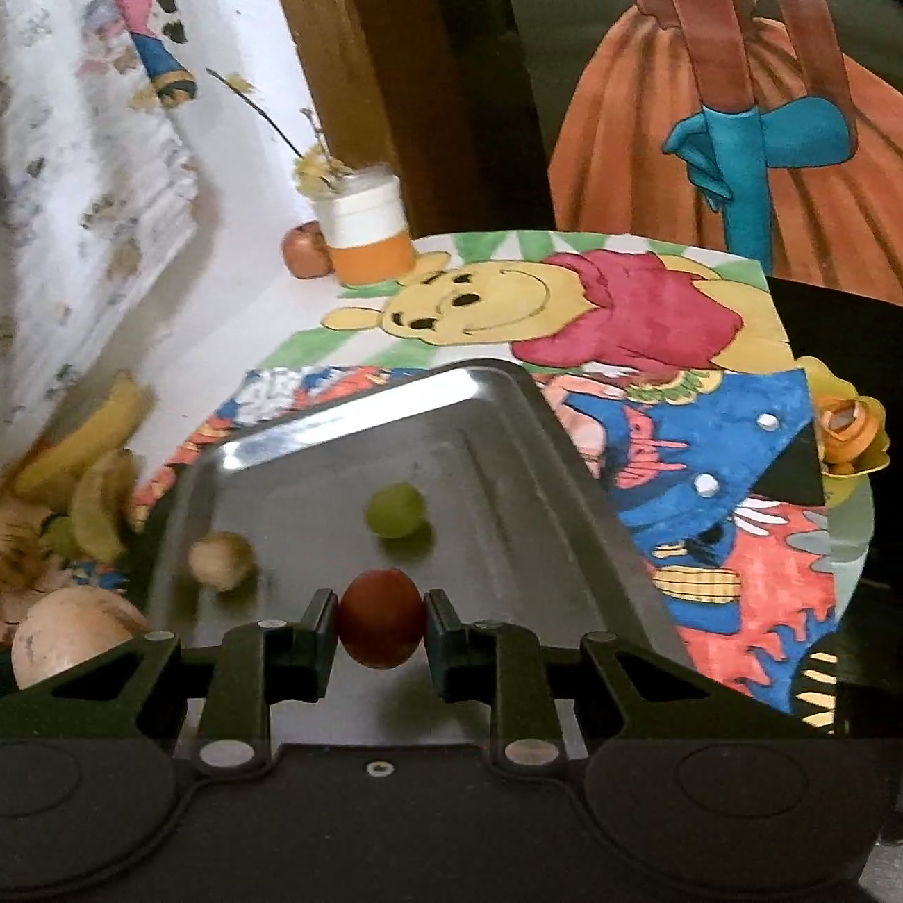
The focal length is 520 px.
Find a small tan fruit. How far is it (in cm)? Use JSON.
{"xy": [220, 560], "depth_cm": 22.2}
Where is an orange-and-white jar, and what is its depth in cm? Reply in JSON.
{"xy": [368, 230], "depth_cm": 42.1}
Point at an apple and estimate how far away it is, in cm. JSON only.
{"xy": [307, 251], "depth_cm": 49.4}
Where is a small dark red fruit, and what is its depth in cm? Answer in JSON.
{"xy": [380, 617], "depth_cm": 12.7}
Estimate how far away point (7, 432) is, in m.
0.314
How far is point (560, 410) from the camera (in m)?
0.257
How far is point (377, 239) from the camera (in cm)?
42.9
